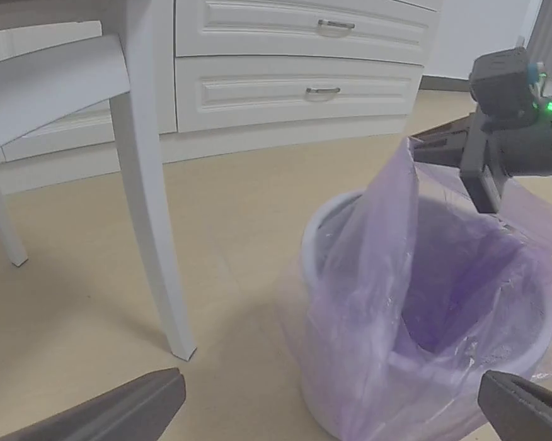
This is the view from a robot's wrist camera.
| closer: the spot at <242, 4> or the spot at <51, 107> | the spot at <51, 107> |
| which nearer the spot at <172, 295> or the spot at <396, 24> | the spot at <172, 295> |
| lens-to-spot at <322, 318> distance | 21 centimeters |
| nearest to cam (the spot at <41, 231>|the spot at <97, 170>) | the spot at <41, 231> |
